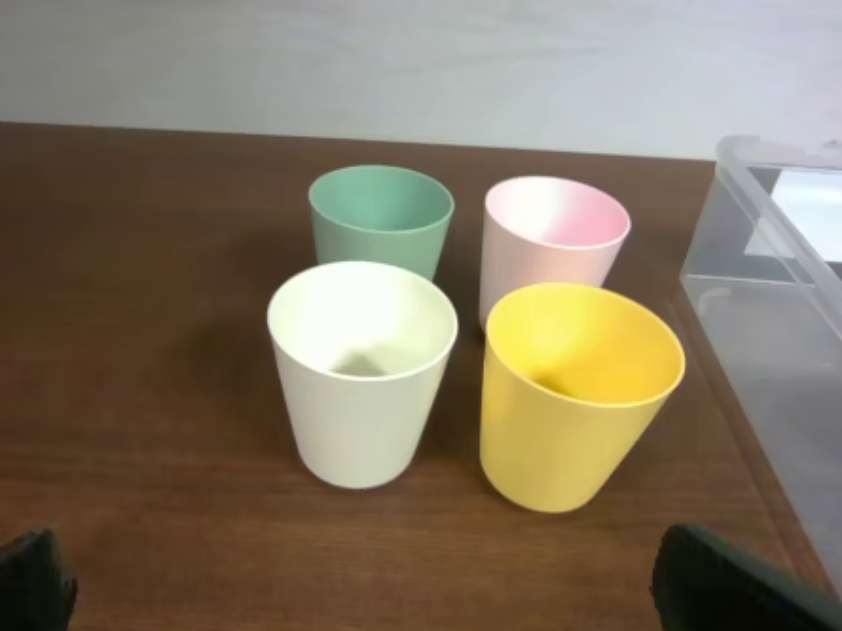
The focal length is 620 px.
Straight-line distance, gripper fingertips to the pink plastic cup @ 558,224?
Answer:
about 308 mm
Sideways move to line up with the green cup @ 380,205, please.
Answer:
7 mm to the right
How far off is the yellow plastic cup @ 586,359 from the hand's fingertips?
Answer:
about 222 mm
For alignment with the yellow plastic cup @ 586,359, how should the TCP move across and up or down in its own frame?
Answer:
103 mm to the right, then 62 mm down
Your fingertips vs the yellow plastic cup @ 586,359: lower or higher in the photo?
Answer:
lower
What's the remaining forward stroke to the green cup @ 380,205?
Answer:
about 297 mm
